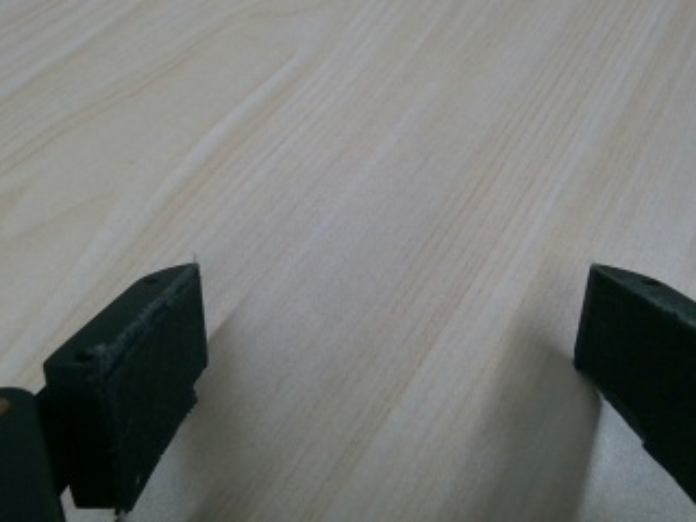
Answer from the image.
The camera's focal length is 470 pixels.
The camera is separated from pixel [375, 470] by 9.3 cm.
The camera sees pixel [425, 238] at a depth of 11.7 cm.
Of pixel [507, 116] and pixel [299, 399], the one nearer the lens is pixel [299, 399].
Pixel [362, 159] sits 12.8 cm from the camera.
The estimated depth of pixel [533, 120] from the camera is 13.5 cm.
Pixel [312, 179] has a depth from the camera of 12.5 cm.
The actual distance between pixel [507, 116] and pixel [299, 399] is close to 9.7 cm.
